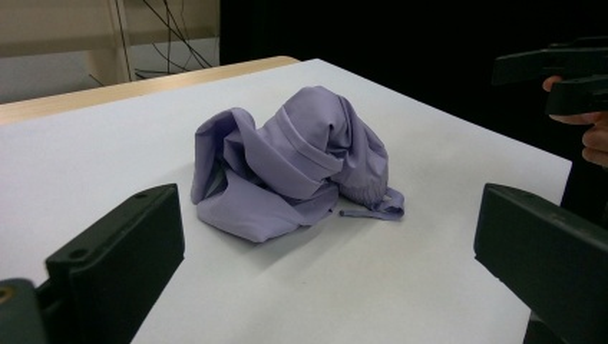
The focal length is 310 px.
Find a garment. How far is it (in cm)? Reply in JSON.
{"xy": [294, 162], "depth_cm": 24.9}
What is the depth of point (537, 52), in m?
0.273
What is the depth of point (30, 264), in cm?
21.8
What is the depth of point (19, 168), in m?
0.290
